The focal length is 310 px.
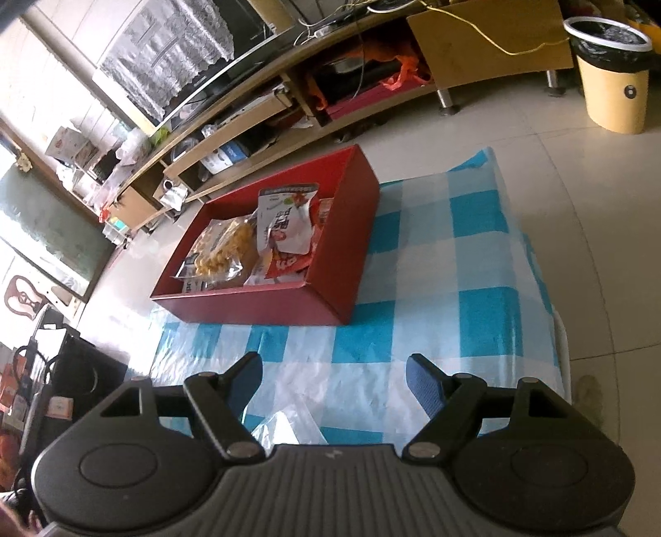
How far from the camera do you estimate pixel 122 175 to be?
125.8 cm

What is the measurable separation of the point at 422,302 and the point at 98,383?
57.7 centimetres

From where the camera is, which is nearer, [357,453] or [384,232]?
[357,453]

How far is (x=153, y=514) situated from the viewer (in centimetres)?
3.3

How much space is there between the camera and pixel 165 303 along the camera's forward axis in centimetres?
36.9

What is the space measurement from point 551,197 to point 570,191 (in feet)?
0.17

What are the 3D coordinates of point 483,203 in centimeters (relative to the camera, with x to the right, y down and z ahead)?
(14.6, -8.2, 26.9)

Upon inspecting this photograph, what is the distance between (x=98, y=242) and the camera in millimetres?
2345

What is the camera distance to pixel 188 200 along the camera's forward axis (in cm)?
128.3

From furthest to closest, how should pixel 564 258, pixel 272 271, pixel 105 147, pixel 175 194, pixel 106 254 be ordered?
pixel 106 254, pixel 105 147, pixel 175 194, pixel 564 258, pixel 272 271

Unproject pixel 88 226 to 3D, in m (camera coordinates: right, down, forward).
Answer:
(-2.369, -0.588, 2.249)

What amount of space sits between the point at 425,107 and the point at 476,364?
100.3 cm

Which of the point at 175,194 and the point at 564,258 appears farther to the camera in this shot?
the point at 175,194

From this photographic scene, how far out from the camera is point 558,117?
1.947 ft

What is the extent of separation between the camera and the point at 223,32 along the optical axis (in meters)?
0.76

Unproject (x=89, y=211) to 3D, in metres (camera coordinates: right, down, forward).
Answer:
(-2.285, -0.709, 2.163)

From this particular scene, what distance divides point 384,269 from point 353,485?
0.828 feet

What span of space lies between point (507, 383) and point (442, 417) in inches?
6.01

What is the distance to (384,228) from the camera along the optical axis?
0.32 meters

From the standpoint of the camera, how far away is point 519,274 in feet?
0.73

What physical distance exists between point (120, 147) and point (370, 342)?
1.81 m

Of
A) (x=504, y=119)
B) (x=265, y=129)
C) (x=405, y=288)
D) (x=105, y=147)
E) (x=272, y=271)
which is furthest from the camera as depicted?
(x=105, y=147)

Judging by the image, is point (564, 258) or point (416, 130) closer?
point (564, 258)
